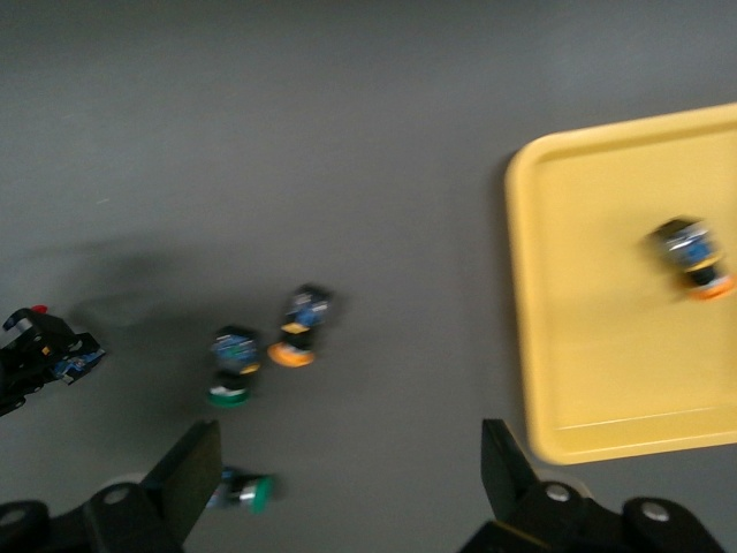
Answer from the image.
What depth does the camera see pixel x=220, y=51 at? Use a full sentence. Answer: The estimated depth of pixel x=220, y=51 from the camera is 39.8cm.
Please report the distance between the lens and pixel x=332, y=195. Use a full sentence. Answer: Pixel x=332, y=195 lies at roughly 42.9cm from the camera.
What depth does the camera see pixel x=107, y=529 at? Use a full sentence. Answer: The distance between the lens and pixel x=107, y=529 is 9.1cm.
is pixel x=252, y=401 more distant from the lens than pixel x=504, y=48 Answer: yes
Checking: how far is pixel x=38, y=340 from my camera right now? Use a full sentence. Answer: Measured from the camera, pixel x=38, y=340 is 37.1cm away.
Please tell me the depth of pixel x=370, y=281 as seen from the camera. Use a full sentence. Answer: The depth of pixel x=370, y=281 is 45.0cm.
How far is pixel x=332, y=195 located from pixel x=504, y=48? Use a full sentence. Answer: The Euclidean distance from pixel x=332, y=195 to pixel x=504, y=48 measures 20.2cm.
